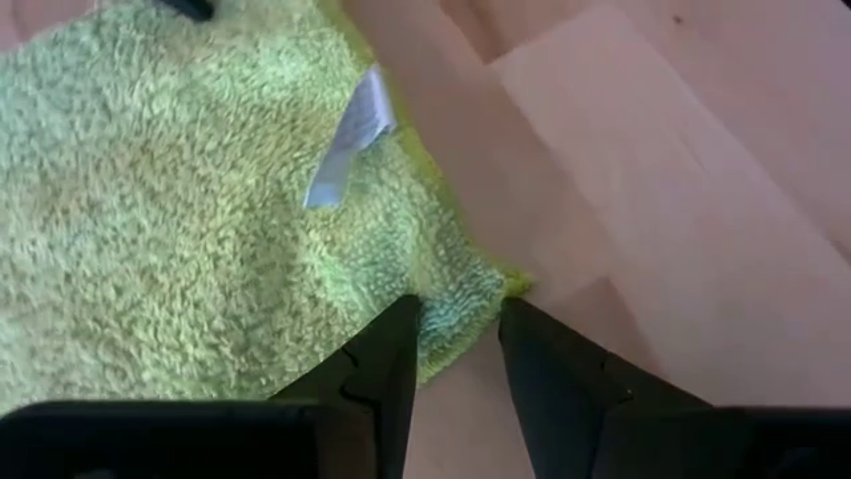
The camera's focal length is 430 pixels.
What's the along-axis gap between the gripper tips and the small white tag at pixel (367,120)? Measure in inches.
about 0.9 in
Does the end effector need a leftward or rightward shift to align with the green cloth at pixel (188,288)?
left
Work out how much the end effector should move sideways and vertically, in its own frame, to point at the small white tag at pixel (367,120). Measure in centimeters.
left 2.7 cm, then up 4.7 cm
